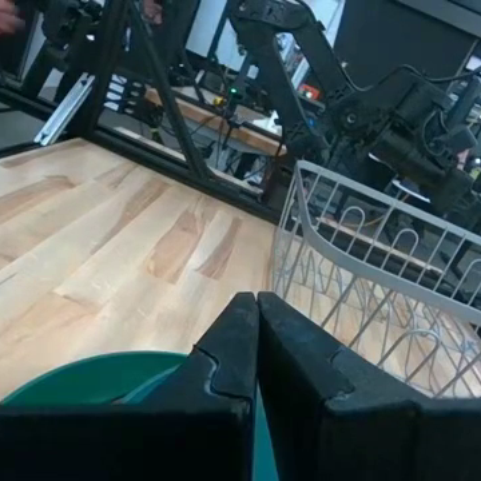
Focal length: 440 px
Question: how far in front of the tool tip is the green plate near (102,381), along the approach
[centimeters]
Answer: 11.4 cm

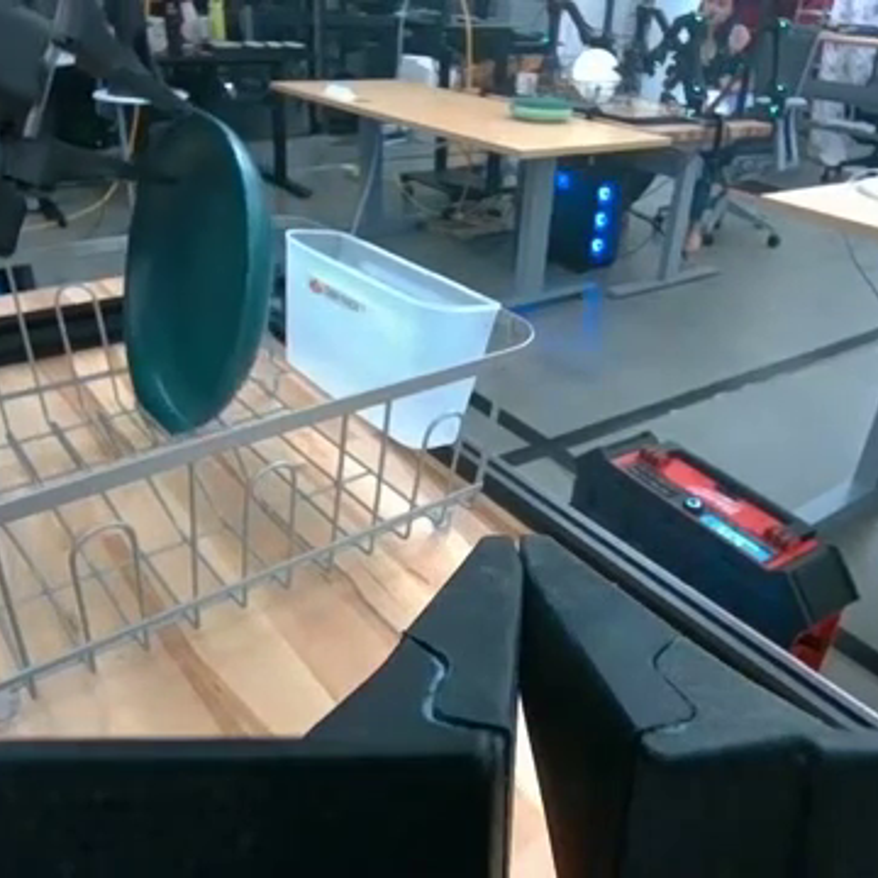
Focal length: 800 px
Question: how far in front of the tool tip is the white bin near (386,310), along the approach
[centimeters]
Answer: 39.9 cm

